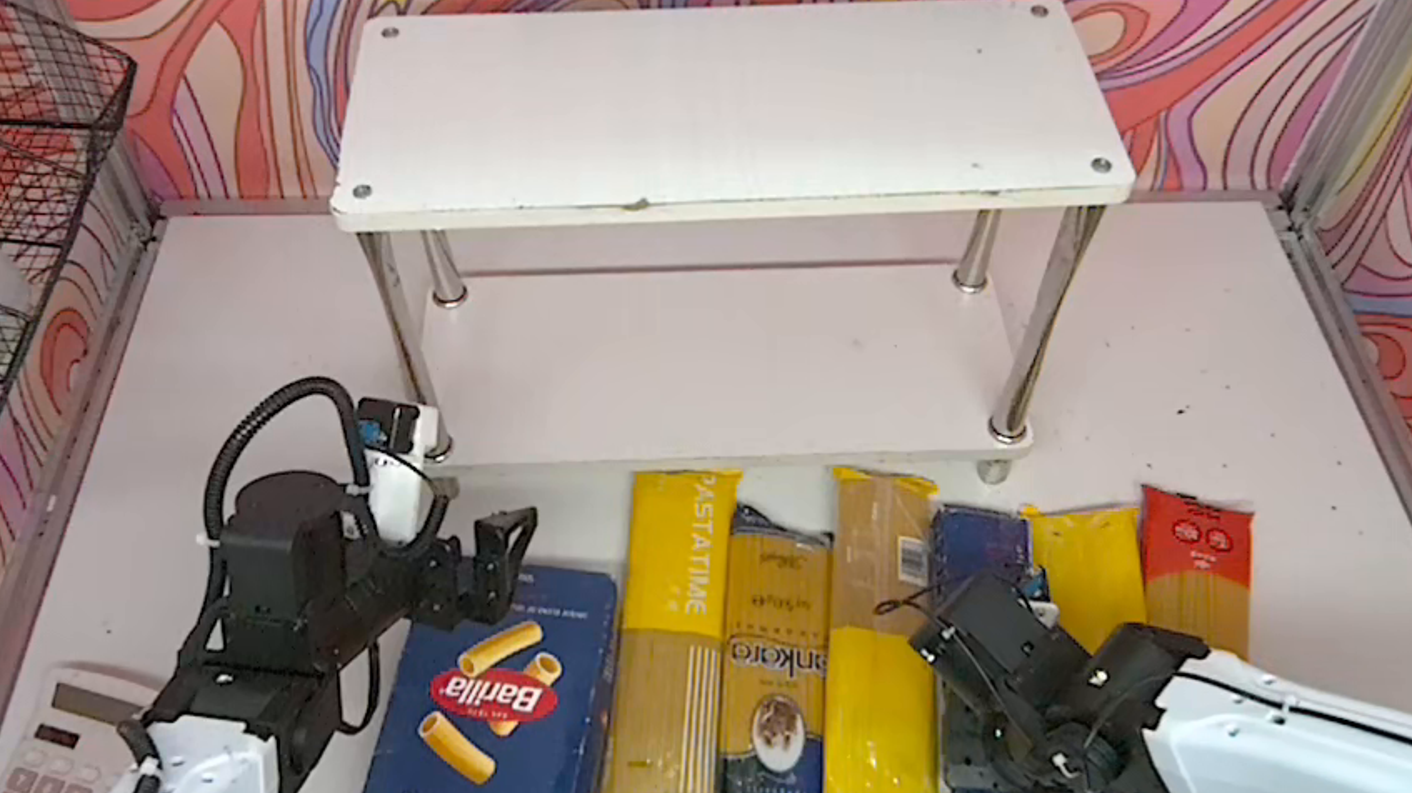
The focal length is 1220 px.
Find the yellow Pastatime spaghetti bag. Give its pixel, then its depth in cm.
(669, 680), 89.2 cm
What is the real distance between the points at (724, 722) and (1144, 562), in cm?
35.8
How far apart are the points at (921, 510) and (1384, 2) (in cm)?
64.0
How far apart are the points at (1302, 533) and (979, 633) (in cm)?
46.5
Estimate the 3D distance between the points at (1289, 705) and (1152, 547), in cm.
43.5
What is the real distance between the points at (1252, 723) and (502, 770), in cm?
47.0
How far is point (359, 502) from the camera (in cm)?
80.1
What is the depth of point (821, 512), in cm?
100.5
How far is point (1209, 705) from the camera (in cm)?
57.3
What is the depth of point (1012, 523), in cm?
96.0
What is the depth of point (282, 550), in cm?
63.9
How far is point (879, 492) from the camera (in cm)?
98.3
